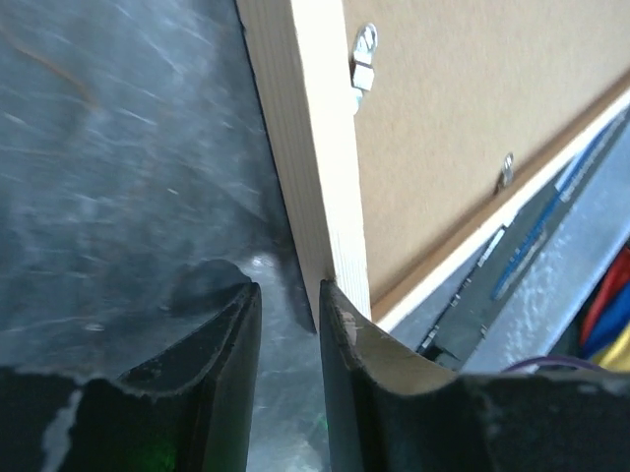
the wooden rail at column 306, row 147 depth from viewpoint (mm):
115
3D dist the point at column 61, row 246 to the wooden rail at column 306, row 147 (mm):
66
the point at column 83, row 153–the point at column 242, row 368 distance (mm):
59
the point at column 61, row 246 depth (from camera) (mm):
96
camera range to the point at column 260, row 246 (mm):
142
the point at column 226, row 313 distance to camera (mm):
109
